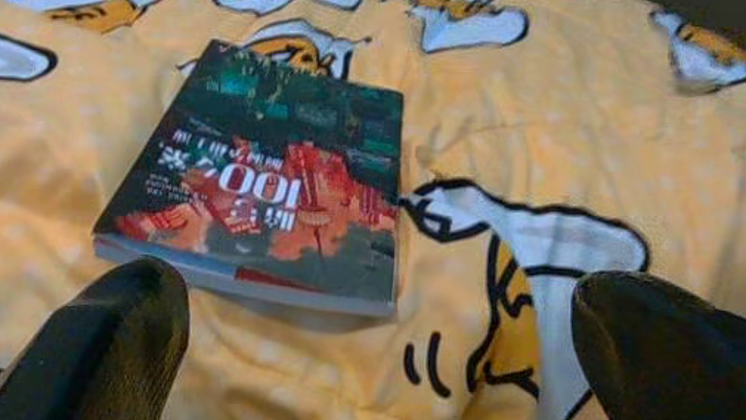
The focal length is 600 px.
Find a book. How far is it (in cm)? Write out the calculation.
Position in the image: (263, 184)
Opposite edges: (147, 146), (396, 217)
Span in pixels = sqrt((396 - 147)^2 + (217 - 146)^2) = 259 px
Physical span ≈ 13.7 cm
Depth = focal length * physical span / span in pixels = 600 * 13.7 / 259 = 31.7 cm
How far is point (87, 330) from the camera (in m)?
0.072
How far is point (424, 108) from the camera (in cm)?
39.6
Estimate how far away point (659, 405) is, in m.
0.080
